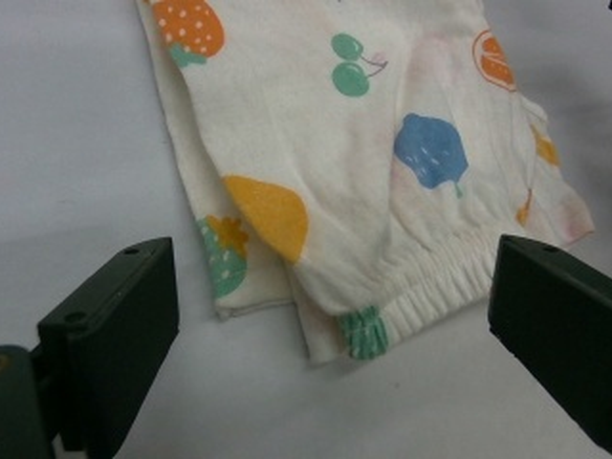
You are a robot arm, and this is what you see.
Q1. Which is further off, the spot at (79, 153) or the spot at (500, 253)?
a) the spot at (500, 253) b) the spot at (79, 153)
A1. b

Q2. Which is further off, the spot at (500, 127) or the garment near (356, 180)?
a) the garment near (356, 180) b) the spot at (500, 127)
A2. b

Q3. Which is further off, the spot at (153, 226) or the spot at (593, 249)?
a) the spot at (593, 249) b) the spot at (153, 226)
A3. a

